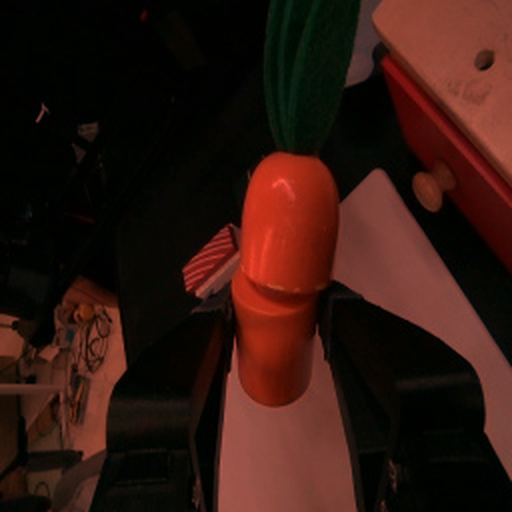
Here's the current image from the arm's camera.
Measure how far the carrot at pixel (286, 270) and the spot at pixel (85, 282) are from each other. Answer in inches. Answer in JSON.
{"answer_in": 50.3}
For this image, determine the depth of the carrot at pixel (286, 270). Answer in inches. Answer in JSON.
{"answer_in": 4.4}
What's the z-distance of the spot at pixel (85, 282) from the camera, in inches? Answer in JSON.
{"answer_in": 47.0}
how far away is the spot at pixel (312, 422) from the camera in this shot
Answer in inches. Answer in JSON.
{"answer_in": 10.6}
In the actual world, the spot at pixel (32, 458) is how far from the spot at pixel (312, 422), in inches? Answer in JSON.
{"answer_in": 37.8}
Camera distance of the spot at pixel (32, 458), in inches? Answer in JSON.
{"answer_in": 34.3}
